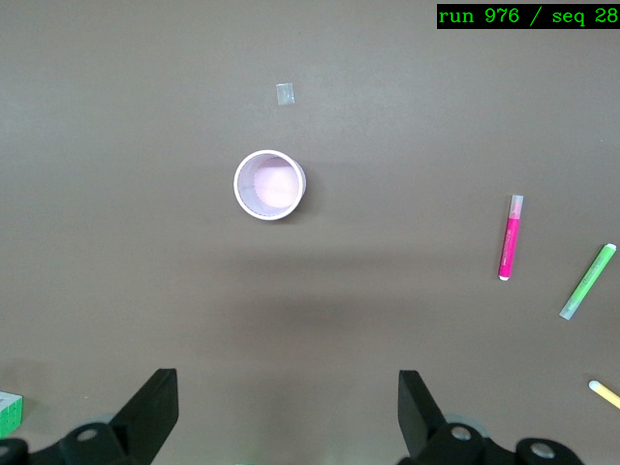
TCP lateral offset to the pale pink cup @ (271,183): 55 millimetres left
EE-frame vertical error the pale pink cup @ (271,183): 107 millimetres up
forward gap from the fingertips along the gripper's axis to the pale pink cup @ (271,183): 421 millimetres
